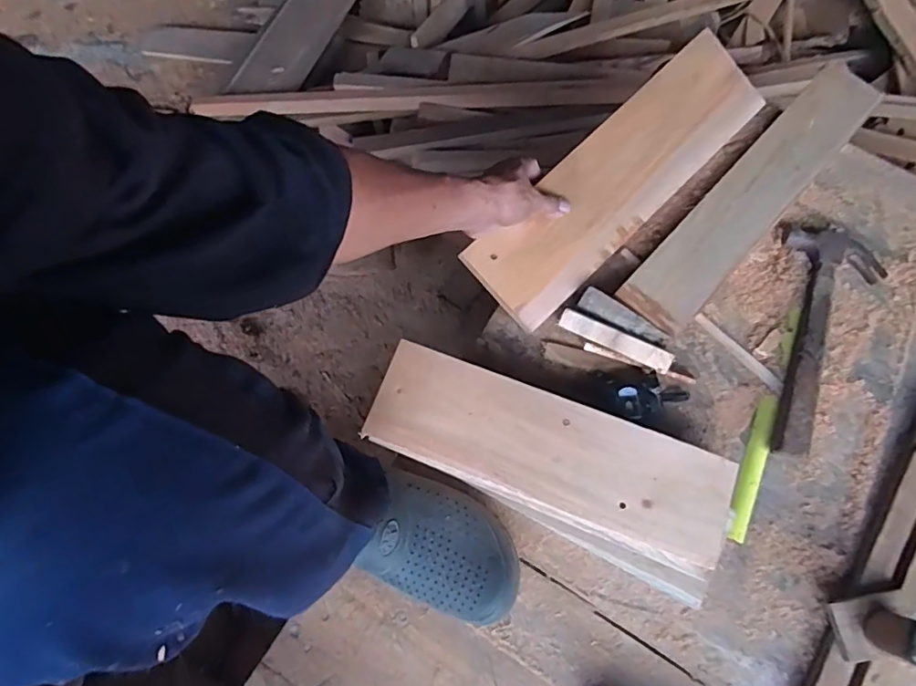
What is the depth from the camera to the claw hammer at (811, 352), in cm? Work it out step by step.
Edges: (812, 226), (807, 452)
Physical size across the view ≈ 24.3 cm
Size in pixels = √((812 - 807)² + (452 - 226)²) = 226 px
Focal length ≈ 530 px
Distance = focal length · physical size / size in pixels = 530 · 24.3 / 226 = 57.0 cm
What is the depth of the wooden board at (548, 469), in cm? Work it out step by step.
Edges: (380, 383), (726, 522)
Physical size across the view ≈ 35.7 cm
Size in pixels = √((726 - 380)² + (522 - 383)²) = 373 px
Distance = focal length · physical size / size in pixels = 530 · 35.7 / 373 = 50.7 cm
